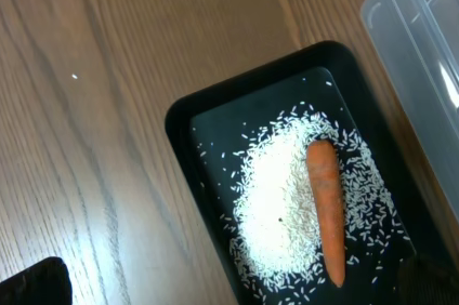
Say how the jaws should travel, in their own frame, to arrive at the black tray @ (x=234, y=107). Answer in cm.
right by 0.1 centimeters, down by 4.4 centimeters and forward by 26.6 centimeters
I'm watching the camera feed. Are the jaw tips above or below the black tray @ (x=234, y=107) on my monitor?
below
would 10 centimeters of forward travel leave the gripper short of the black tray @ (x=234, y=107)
yep
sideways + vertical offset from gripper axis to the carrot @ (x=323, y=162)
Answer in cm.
right by 8.3 centimeters and down by 8.1 centimeters
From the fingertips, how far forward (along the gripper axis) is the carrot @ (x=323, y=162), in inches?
approximately 8.5 inches
